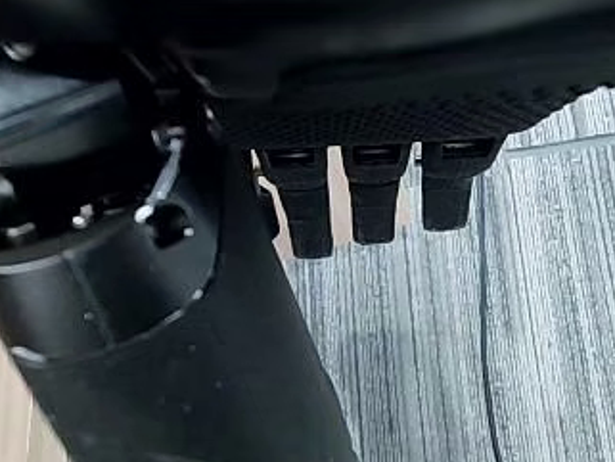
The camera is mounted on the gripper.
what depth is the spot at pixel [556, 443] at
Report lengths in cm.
53.9 cm
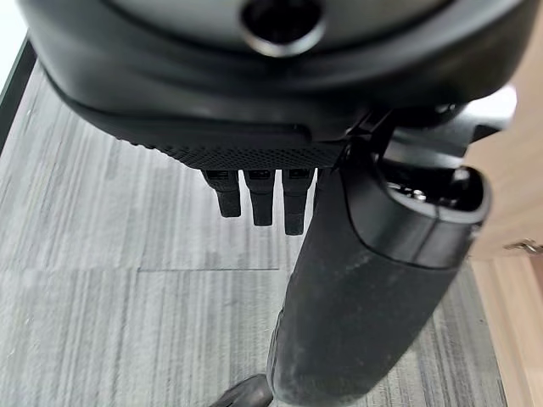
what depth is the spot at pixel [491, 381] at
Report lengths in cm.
60.2 cm
